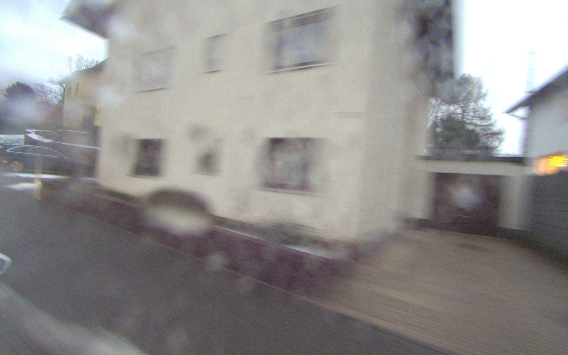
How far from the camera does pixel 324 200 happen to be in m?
5.76

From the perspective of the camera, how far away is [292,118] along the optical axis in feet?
20.2

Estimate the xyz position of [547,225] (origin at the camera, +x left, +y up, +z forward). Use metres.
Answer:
(-7.44, -1.10, 8.27)

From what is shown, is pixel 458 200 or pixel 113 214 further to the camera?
pixel 458 200

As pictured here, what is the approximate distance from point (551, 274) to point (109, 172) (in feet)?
39.8

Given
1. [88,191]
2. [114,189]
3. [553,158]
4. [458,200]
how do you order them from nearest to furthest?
1. [88,191]
2. [114,189]
3. [458,200]
4. [553,158]

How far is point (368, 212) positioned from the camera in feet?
17.4

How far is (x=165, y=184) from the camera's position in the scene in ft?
27.0

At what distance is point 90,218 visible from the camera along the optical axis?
261 inches

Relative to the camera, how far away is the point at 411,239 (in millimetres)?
8734

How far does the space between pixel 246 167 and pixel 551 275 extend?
6.76m

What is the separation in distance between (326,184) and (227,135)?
283 centimetres

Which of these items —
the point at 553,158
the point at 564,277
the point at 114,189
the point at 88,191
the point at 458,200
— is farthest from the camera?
the point at 553,158

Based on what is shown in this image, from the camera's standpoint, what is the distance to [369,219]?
5.35 m

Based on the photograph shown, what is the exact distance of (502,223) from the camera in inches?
407

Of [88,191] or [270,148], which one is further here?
[88,191]

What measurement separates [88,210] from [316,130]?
569 cm

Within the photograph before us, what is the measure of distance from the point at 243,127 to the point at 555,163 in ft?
69.0

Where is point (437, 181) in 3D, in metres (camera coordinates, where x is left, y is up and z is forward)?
(-5.94, 0.14, 11.42)

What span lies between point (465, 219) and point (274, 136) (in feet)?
28.2

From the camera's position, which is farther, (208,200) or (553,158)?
(553,158)

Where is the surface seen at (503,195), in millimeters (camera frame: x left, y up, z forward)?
(-7718, -340, 10353)

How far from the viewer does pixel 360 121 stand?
5419mm
